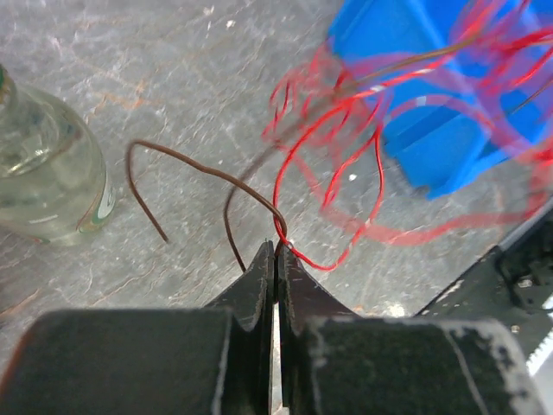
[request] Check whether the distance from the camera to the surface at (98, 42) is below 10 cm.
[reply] no
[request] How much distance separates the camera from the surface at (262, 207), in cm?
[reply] Close to 30.8 cm.
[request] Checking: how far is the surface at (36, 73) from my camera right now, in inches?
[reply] Approximately 10.7 in.
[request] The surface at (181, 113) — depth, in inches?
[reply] Maybe 12.0 in.
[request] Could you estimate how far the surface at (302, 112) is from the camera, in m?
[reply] It's roughly 0.351 m from the lens.
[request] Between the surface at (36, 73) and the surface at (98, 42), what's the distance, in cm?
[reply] Roughly 5.8 cm in a straight line.
